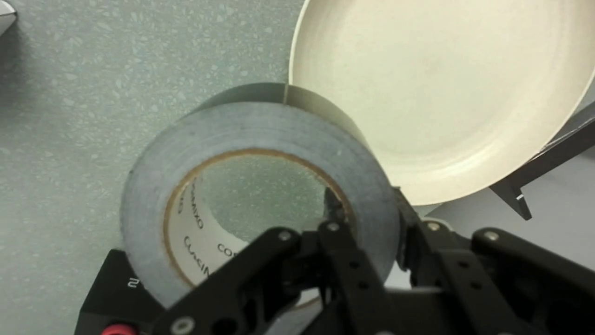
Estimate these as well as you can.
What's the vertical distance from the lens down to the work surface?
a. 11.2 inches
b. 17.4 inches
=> a
